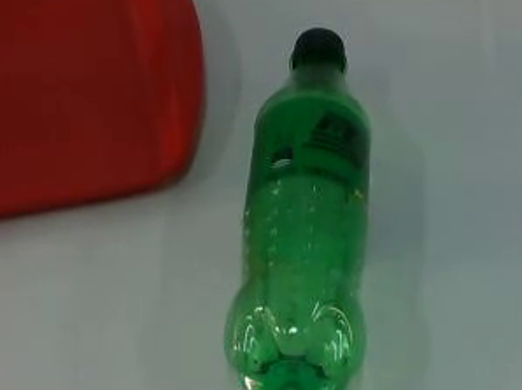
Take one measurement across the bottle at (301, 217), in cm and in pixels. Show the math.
Actual size ≈ 5.8 cm
Edge pixels: (244, 217), (367, 219)
Size in pixels = √((367 − 244)² + (219 − 217)²) = 123 px
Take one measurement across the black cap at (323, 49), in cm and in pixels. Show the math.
Actual size ≈ 2.7 cm
Edge pixels: (295, 48), (344, 50)
Size in pixels = √((344 − 295)² + (50 − 48)²) = 49 px
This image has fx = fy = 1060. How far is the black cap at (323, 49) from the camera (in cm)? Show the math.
Distance from the camera = focal length × actual size ÷ size in pixels = 1060 × 2.7 ÷ 49 = 58.4 cm
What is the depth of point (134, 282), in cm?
54.3
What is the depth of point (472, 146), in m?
0.60
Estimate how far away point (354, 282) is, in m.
0.49
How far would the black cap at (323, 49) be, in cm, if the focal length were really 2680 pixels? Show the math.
Distance from the camera = focal length × actual size ÷ size in pixels = 2680 × 2.7 ÷ 49 = 147.7 cm
